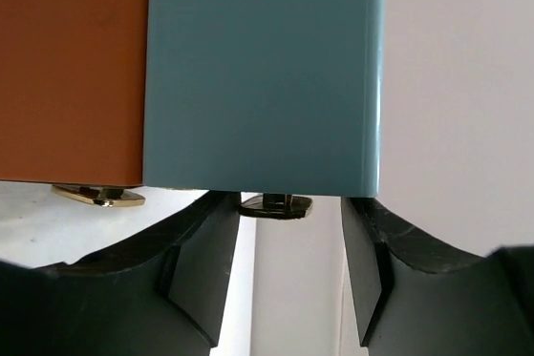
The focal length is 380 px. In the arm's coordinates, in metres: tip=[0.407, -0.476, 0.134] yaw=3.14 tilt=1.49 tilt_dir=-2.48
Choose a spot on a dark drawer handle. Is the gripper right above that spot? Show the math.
Dark drawer handle: pixel (273, 204)
Going straight down, the gripper lands at: (27, 178)
Offset right in the picture ≈ -0.022 m, ignoring height (the point only appears right of the landing spot because of the viewpoint)
Offset up in the picture ≈ 0.001 m
Picture right, in the arm's axes = (cos(yaw), sin(yaw)) = (cos(3.14), sin(3.14)) = (-1.000, 0.002)
Picture up, in the arm's axes = (-sin(yaw), cos(yaw)) = (-0.002, -1.000)
Move = offset right · picture right + offset up · picture up = -0.022 · (-1.000, 0.002) + 0.001 · (-0.002, -1.000) = (0.022, -0.001) m
Target = tip + move = (0.407, -0.476) + (0.022, -0.001) = (0.429, -0.477) m
Distance to move = √(0.022² + (-0.001)²) = 0.022 m
Lined up (within 0.02 m)? 0.022 ≥ 0.02, so no
